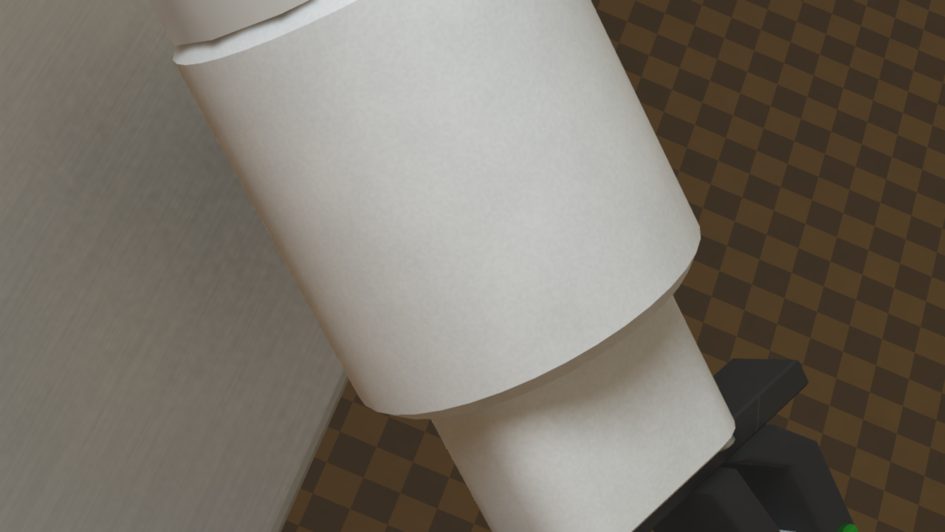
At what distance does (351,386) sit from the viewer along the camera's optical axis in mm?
1687

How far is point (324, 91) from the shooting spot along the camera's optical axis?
1.094ft

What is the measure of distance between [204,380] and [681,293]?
3.826 ft

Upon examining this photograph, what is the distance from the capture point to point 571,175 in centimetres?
34.4

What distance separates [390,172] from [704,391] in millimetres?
82

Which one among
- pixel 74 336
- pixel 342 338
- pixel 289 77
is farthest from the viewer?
pixel 74 336

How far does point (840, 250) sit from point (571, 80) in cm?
159.4

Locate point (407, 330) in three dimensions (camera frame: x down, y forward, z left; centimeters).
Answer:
(1.1, 34.9, 1.1)

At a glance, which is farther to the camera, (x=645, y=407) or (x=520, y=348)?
(x=645, y=407)

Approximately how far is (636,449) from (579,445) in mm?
13

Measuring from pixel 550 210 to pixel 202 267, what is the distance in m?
0.394

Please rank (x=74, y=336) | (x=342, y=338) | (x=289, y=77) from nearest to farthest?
1. (x=289, y=77)
2. (x=342, y=338)
3. (x=74, y=336)

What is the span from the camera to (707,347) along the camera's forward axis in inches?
70.96

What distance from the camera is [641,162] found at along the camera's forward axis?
0.356 meters

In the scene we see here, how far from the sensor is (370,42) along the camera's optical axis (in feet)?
1.082

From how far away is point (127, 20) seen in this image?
77.9 cm

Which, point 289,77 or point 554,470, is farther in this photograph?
point 554,470

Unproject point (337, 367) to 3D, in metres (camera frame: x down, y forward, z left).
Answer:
(0.034, 0.711, 0.045)

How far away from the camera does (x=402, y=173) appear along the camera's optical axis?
1.105ft

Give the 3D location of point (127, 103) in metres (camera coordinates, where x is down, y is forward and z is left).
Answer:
(-0.058, 0.756, 0.123)

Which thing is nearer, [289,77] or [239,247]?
[289,77]

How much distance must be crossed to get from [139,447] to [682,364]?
1.078 feet

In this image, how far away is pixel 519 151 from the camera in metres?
0.339
